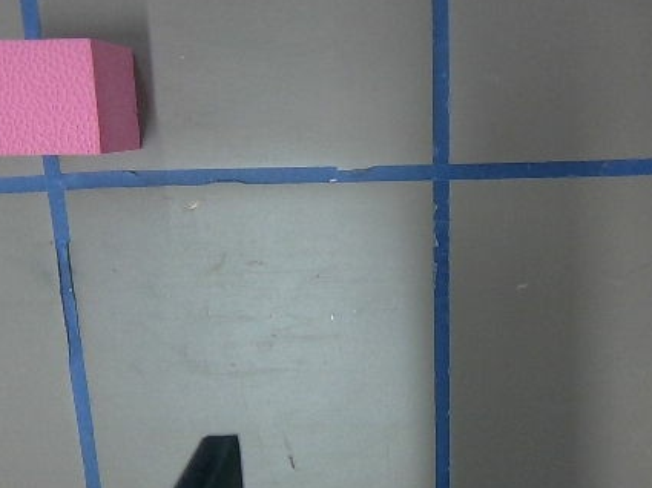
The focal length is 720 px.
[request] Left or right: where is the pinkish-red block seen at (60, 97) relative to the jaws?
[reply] left
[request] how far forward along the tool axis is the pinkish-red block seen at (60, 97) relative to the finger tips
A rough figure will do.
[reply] ~231 mm
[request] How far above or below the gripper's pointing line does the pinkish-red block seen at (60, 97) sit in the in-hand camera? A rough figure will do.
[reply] up 83 mm
